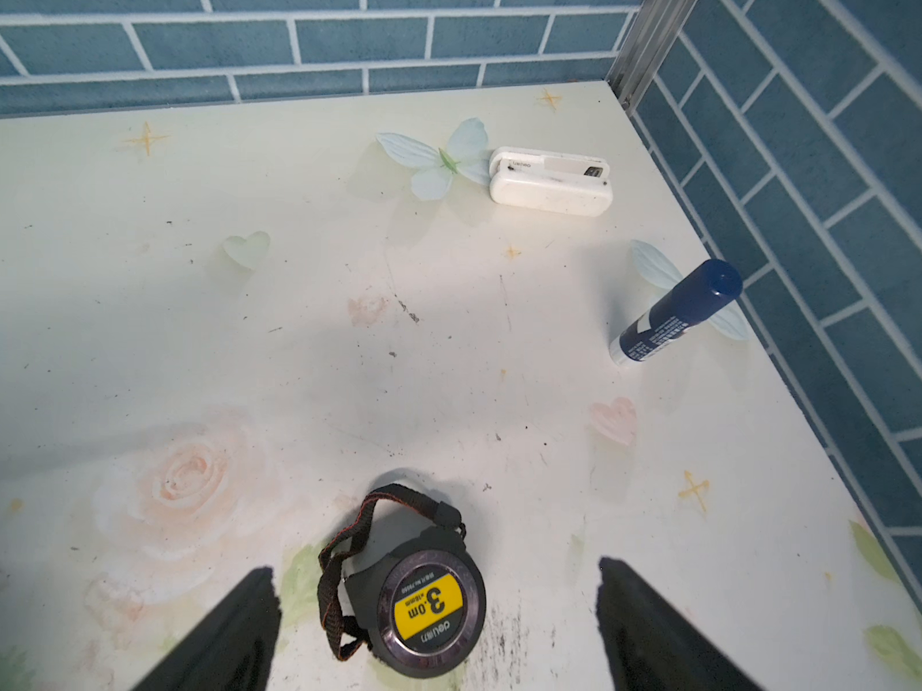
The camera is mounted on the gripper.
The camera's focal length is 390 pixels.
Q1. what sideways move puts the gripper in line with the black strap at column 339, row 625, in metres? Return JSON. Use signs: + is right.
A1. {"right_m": -0.047}

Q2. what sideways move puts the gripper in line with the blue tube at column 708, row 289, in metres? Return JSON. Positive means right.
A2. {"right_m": 0.157}

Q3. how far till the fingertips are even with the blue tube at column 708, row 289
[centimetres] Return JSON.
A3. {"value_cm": 15.2}

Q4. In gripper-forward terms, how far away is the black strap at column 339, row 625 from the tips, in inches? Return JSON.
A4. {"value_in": 2.3}

